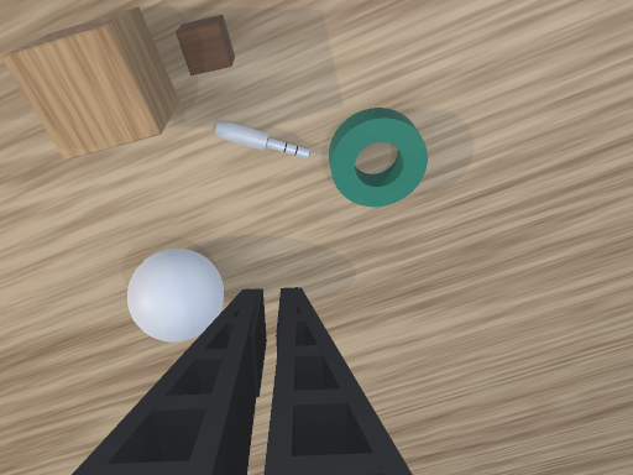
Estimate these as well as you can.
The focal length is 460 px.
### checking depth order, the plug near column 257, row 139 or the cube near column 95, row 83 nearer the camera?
The cube.

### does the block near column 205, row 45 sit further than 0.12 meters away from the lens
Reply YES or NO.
YES.

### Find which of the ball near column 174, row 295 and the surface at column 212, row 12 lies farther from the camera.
The ball near column 174, row 295.

